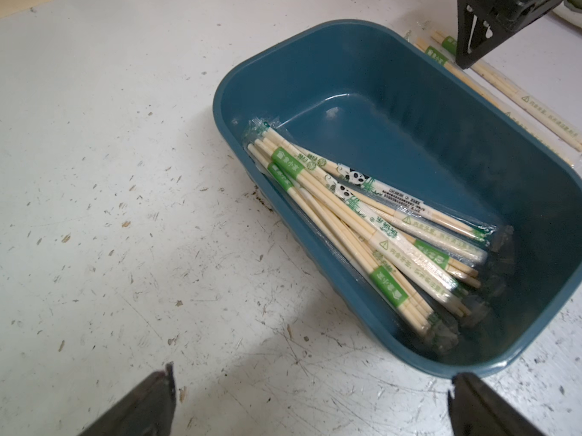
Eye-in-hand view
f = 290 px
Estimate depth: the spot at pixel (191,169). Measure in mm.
I'd say 265 mm.
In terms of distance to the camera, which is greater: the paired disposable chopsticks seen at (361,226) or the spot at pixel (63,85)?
The spot at pixel (63,85) is the farther one.
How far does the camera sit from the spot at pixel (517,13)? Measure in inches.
I'd estimate 8.4 in.
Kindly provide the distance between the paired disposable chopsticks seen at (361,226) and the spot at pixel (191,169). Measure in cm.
Somewhere around 15.6 cm.
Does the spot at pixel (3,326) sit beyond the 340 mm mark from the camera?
no
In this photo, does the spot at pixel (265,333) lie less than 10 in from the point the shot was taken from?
yes
